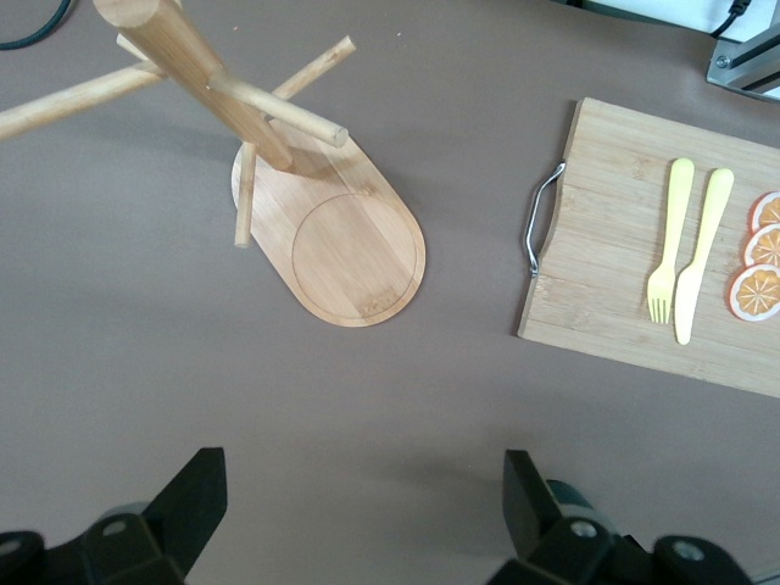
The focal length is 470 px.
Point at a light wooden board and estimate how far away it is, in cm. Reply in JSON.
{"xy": [586, 305], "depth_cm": 46.4}
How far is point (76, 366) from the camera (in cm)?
46.5
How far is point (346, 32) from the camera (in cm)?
45.0
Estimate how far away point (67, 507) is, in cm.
47.6
